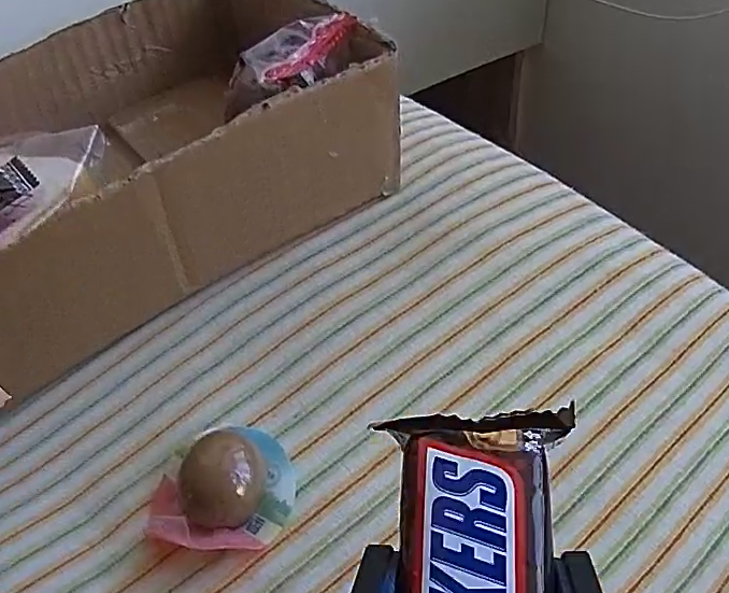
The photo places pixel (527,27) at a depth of 632 mm.
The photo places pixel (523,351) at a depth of 207 mm.
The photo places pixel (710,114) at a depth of 517 mm.
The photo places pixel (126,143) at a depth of 312 mm.
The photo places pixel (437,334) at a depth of 215 mm.
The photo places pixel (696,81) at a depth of 514 mm.
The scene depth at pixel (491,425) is 116 mm.
